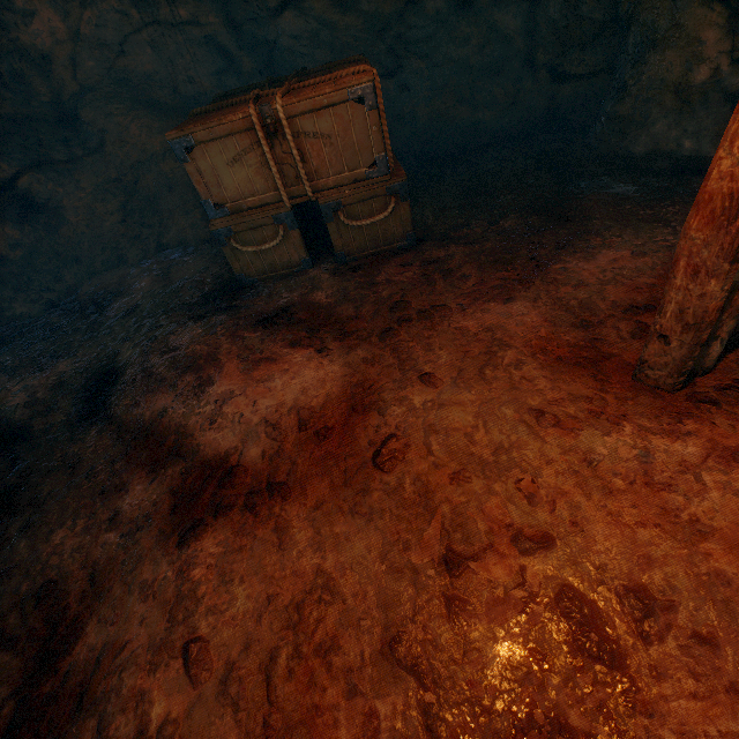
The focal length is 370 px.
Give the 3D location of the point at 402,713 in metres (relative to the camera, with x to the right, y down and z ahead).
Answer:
(0.14, 1.46, 1.57)

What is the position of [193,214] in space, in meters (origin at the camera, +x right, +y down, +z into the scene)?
(-2.83, -2.49, 5.93)

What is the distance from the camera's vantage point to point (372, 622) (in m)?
1.81

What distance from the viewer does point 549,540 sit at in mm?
1889

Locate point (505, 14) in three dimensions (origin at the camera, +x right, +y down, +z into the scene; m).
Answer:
(2.04, -5.33, 5.54)

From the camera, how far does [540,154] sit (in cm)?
537

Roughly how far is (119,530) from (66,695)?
0.90 metres

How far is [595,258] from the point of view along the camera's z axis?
345 cm

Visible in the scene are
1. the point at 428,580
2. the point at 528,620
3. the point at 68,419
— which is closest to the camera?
the point at 528,620

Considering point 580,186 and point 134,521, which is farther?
point 580,186

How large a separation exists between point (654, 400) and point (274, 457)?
8.32ft

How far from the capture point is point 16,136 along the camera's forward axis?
566cm

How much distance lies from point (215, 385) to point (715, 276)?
3.42 meters

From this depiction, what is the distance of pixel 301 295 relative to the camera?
163 inches

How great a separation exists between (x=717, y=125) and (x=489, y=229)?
2754 millimetres

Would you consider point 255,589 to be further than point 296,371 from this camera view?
No

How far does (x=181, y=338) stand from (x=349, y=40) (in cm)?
566

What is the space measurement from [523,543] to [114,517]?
108 inches

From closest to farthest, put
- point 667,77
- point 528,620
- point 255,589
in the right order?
point 528,620, point 255,589, point 667,77

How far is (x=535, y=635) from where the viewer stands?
1.66 metres

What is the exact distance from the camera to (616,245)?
11.5 ft

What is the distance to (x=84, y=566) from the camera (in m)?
2.48

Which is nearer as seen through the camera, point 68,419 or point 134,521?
point 134,521
